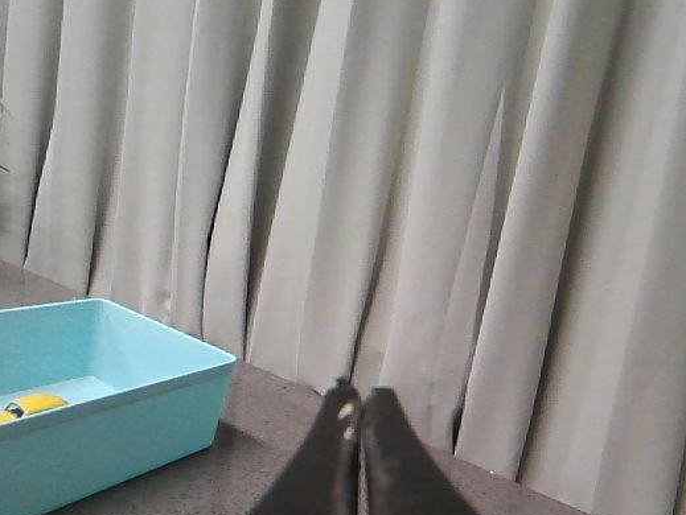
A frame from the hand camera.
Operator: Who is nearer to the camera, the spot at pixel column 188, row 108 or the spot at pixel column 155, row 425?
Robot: spot at pixel column 155, row 425
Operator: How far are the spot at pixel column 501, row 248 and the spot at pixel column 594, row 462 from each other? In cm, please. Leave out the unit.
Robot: 25.1
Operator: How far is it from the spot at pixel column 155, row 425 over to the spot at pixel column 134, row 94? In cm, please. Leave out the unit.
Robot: 59.3
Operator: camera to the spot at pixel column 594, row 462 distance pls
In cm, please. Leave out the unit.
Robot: 69.6
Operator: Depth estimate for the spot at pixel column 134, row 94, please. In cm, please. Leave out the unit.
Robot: 102.1
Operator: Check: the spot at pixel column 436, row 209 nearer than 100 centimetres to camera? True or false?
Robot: true
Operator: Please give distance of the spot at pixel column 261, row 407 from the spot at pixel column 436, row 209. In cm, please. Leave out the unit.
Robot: 33.2
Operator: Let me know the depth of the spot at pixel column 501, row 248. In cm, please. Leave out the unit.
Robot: 72.2
